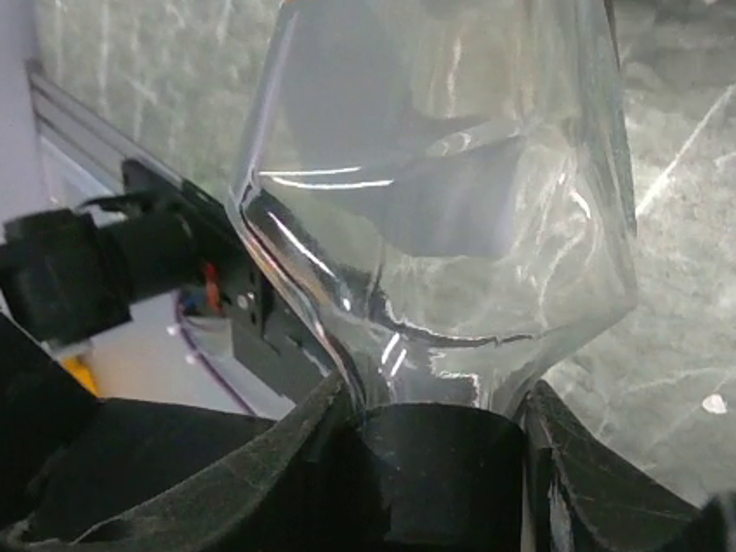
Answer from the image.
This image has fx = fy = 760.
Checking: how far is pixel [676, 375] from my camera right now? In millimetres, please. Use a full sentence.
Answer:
From where the picture was taken, pixel [676, 375] is about 305 millimetres away.
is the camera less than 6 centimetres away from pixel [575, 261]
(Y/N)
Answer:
N
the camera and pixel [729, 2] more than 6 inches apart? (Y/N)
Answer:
Y
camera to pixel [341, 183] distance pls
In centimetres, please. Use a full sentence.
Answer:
The z-distance from the camera to pixel [341, 183] is 11.2 centimetres.
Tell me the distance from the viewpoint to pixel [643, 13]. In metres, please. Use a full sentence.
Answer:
The z-distance from the camera to pixel [643, 13] is 0.269 metres.
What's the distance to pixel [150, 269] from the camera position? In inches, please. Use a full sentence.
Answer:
Pixel [150, 269] appears at a camera distance of 22.2 inches.
